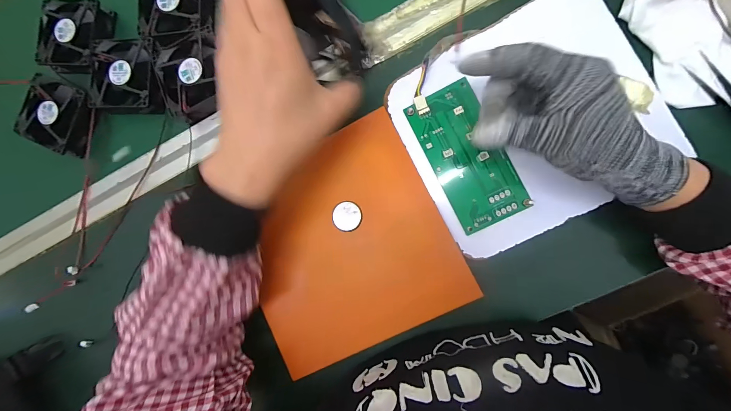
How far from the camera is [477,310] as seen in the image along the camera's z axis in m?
0.31

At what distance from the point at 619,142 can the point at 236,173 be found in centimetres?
25.5

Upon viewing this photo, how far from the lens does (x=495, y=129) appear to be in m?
0.23

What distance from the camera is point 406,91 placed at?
0.31 meters

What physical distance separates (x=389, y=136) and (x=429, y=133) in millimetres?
38

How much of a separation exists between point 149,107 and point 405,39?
295 millimetres

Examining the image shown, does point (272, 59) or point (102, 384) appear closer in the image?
point (272, 59)

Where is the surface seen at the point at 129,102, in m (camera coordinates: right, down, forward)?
(-0.268, -0.117, 0.357)

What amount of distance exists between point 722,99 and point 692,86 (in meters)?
0.02

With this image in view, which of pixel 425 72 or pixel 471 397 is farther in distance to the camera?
pixel 425 72

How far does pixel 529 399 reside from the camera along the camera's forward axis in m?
0.21

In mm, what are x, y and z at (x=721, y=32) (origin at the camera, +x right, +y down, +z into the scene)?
(298, -145, 263)

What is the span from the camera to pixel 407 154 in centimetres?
30.6

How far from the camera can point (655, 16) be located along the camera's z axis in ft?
0.90

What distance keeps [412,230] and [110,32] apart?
433 millimetres

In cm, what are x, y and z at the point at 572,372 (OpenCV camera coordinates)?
(14.6, 11.8, 22.1)

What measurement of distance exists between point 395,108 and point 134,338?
11.51 inches

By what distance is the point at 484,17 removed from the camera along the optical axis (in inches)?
12.44

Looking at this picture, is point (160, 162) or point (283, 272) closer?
point (283, 272)

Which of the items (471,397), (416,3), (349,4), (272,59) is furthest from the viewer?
(349,4)

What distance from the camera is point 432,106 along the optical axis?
0.30 m

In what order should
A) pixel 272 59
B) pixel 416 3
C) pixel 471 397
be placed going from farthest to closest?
pixel 416 3 → pixel 471 397 → pixel 272 59

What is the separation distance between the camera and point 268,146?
0.21 meters
